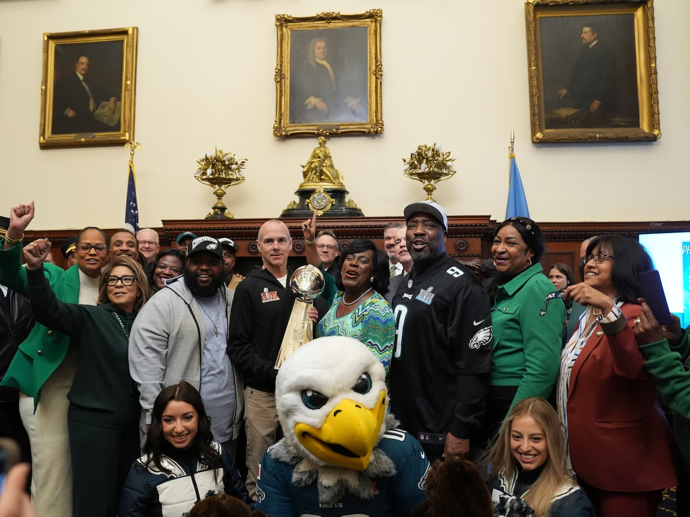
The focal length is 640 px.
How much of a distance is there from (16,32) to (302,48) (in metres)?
3.59

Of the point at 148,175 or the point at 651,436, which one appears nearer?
the point at 651,436

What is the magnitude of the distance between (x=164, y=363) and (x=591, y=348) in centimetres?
202

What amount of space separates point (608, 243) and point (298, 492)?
1619 mm

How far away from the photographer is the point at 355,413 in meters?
1.93

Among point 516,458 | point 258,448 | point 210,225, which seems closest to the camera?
point 516,458

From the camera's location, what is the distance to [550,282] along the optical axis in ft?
9.54

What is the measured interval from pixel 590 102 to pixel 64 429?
6.26m

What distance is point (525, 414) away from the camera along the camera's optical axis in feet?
8.33

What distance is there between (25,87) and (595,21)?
6.75 metres

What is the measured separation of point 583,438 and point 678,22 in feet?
20.9

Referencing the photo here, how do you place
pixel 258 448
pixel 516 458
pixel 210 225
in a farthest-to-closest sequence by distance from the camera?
pixel 210 225 → pixel 258 448 → pixel 516 458

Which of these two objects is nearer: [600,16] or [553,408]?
[553,408]

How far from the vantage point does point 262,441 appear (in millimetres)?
3488

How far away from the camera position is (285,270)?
150 inches

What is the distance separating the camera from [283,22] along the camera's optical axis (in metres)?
7.41

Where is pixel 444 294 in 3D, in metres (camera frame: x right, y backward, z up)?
(0.45, -2.93, -0.16)

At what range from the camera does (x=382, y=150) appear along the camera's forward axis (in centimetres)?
734

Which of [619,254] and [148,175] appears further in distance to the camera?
[148,175]

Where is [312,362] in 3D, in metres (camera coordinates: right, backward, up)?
(-0.10, -2.02, -0.33)

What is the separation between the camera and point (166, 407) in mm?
2819

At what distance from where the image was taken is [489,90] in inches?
286

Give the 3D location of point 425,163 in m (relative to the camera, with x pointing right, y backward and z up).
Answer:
(0.87, -6.99, 1.03)
